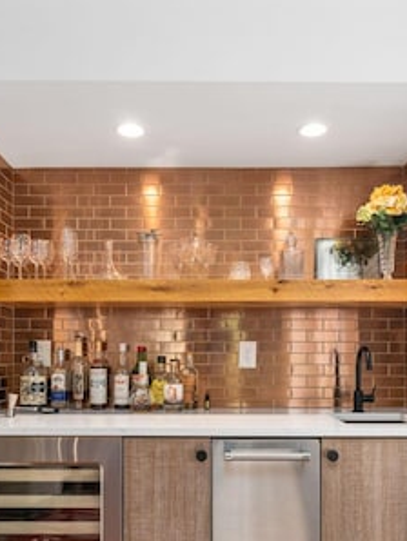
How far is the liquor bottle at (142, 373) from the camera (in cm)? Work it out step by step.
Opposite edges: (142, 345), (141, 409)
Real size ~ 29.5 cm
Size in pixels = sqrt((142 - 141)**2 + (409 - 345)**2) = 64 px
Focal length ~ 660 px
Distance = focal length * real size / size in pixels = 660 * 29.5 / 64 = 304.2 cm
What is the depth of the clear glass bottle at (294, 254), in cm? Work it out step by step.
Opposite edges: (292, 233), (292, 280)
Real size ~ 20.7 cm
Size in pixels = 280 - 233 = 47 px
Distance = focal length * real size / size in pixels = 660 * 20.7 / 47 = 290.7 cm
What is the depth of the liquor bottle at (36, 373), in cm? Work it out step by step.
Opposite edges: (36, 339), (33, 408)
Real size ~ 30.7 cm
Size in pixels = sqrt((36 - 33)**2 + (408 - 339)**2) = 69 px
Distance = focal length * real size / size in pixels = 660 * 30.7 / 69 = 293.7 cm
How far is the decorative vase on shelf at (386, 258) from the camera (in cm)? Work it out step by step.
Opposite edges: (386, 230), (386, 279)
Real size ~ 20.3 cm
Size in pixels = 279 - 230 = 49 px
Distance = focal length * real size / size in pixels = 660 * 20.3 / 49 = 273.4 cm
